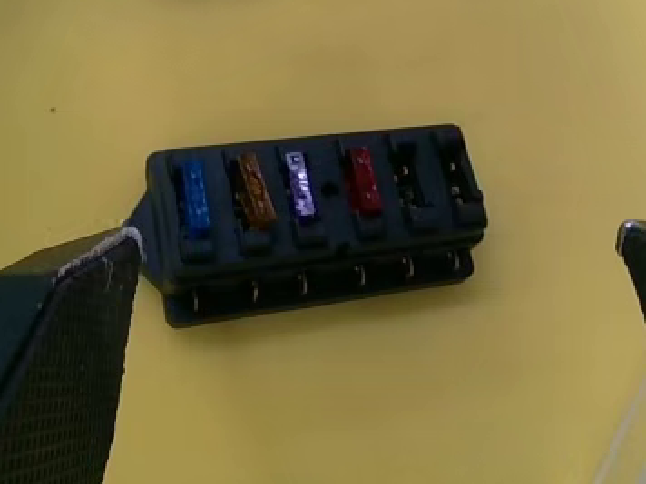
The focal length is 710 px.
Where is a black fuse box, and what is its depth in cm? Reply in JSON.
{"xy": [256, 227], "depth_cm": 18.4}
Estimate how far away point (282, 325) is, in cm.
20.6
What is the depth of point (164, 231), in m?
0.185
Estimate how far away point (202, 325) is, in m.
0.195
